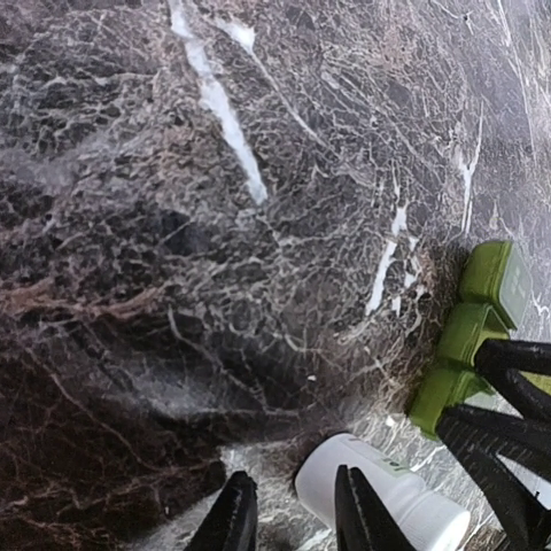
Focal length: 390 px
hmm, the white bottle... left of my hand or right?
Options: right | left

right

